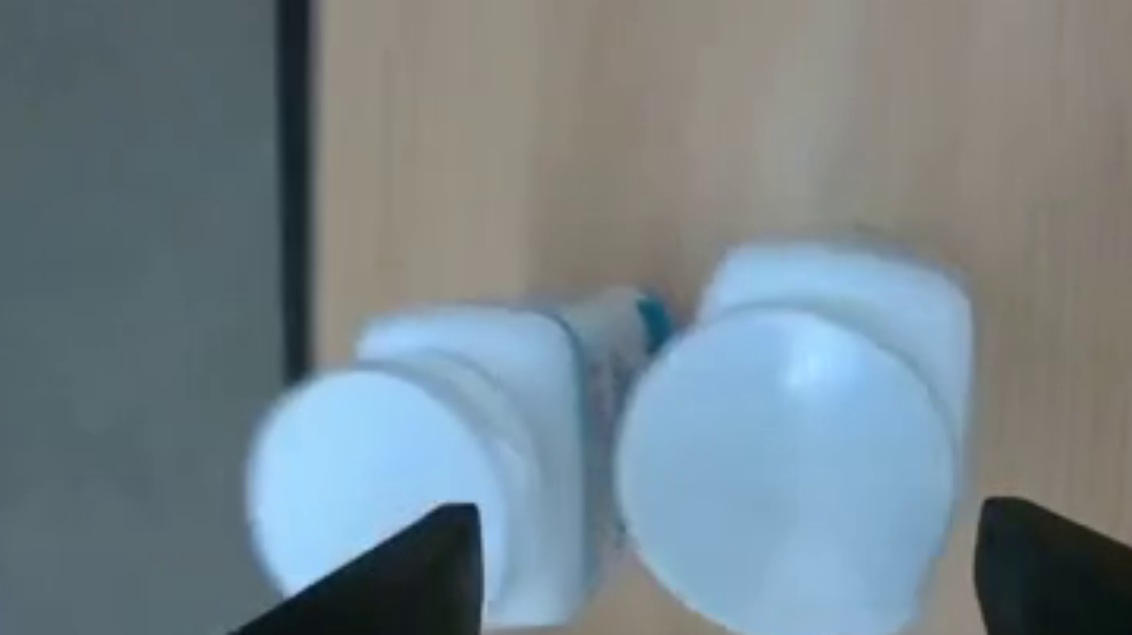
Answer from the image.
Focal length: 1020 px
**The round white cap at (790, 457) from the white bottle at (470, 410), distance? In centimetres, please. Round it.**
It's about 4 centimetres.

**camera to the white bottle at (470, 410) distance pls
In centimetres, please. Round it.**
The depth is 13 centimetres.

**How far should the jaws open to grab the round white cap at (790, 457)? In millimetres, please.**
Roughly 39 millimetres.

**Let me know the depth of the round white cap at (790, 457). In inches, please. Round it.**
It's about 5 inches away.

